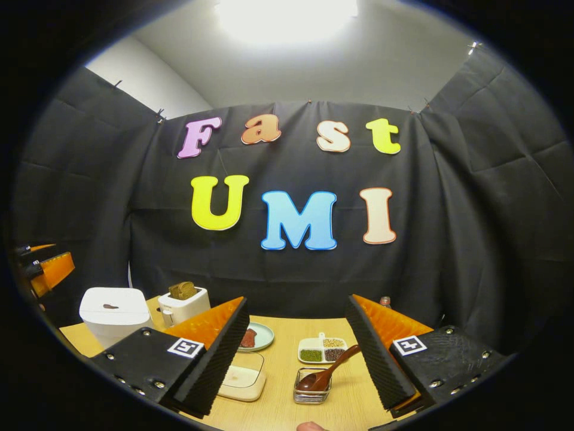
### Depth order question: does the surface at (269, 131) come after the surface at (294, 93) going away from the camera?
No

### Need the farther of the surface at (387, 293) and the surface at (279, 78) from the camera.
The surface at (279, 78)

### Depth estimate for the surface at (231, 272), please.
About 88.6 cm

